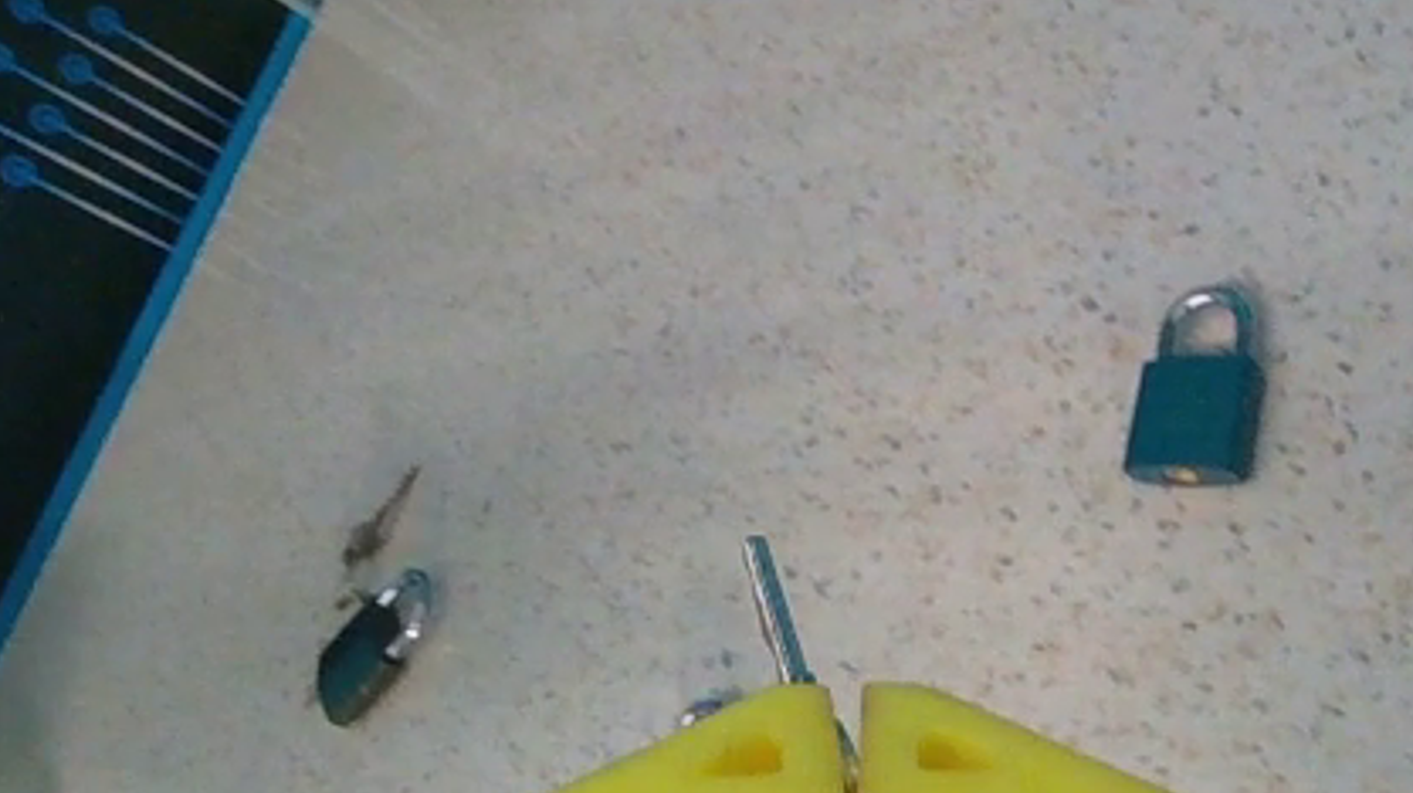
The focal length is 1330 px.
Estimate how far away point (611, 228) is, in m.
0.464
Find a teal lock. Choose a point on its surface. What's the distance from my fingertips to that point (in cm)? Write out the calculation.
Where the fingertips would meet: at (854, 760), depth ≈ 9.3 cm
Teal lock: at (1194, 388), depth ≈ 26.4 cm
Ahead = object depth - fingertip depth = 26.4 - 9.3 = 17.1 cm
Right of the fingertips ≈ 7.0 cm
Down from the fingertips ≈ -1.1 cm
Total distance = √(ahead² + right² + down²) = √(17.1² + 7.0² + (-1.1)²) = 18.5 cm
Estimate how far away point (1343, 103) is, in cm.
28.7
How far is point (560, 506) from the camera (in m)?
0.404
